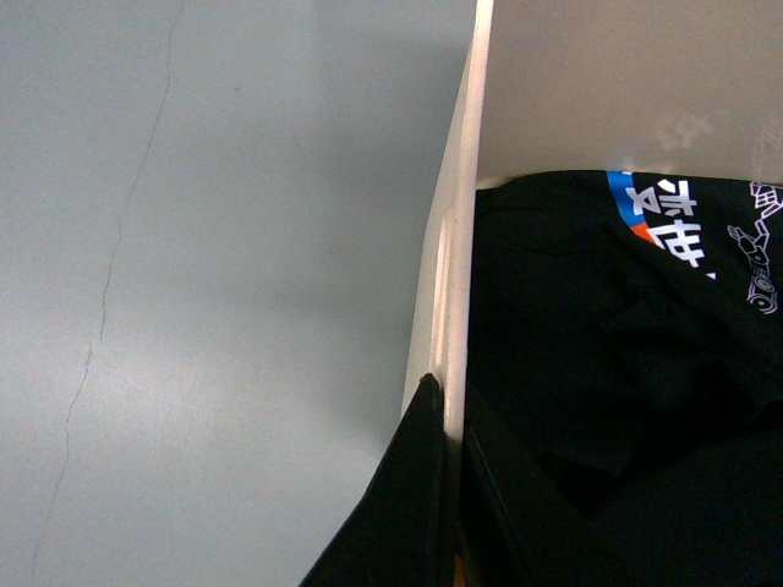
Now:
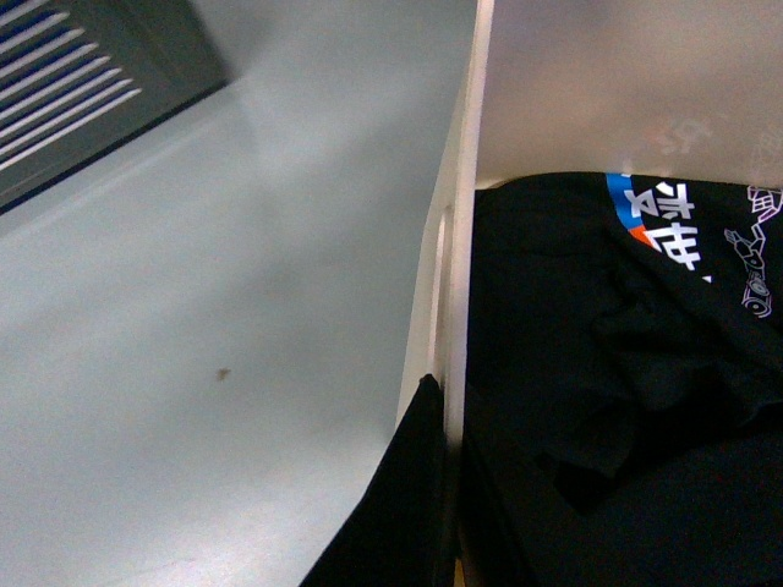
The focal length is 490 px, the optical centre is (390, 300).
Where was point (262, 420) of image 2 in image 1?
[249, 398]
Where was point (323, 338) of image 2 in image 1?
[318, 308]
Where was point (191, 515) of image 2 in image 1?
[170, 502]
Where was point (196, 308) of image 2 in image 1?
[175, 273]
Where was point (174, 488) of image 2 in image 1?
[150, 473]
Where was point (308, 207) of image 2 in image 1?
[302, 162]
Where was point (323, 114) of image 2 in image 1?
[320, 58]
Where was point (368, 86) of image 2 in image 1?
[371, 27]
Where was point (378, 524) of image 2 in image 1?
on the gripper
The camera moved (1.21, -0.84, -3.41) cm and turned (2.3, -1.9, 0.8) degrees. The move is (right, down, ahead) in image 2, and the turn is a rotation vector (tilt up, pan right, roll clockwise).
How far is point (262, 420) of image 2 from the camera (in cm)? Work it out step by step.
Match in image 1: (249, 398)
Lens distortion: small
With the camera's turn undone = (249, 398) rotated by (-2.3, 1.9, -0.8) degrees = (267, 420)
Disparity in x = 267 − 262 = 5 px, too small to triangulate
Depth by eye ≈ 34.1 cm
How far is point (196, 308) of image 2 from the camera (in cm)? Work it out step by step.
Match in image 1: (175, 273)
Lens distortion: small
With the camera's turn undone = (175, 273) rotated by (-2.3, 1.9, -0.8) degrees = (194, 296)
Disparity in y = 296 − 308 = -12 px
Pixels from centre = 296 − 300 = -4 px
Depth = (focal length × move down − pixels from centre × move ahead) / disparity = (490 × (-0.84) − (-4) × (-3.41)) / (-12) = (-411.6 − 13.64) / (-12) = -425.24 / (-12) = 35.4 cm
